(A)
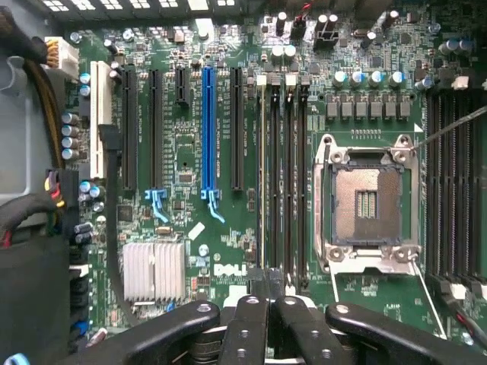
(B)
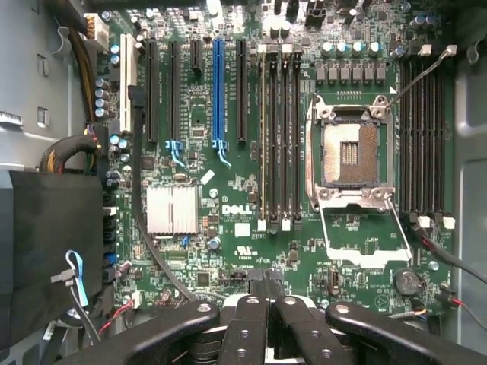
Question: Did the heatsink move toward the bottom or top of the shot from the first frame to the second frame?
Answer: Top

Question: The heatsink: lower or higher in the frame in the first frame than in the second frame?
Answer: Lower

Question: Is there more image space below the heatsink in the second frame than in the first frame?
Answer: Yes

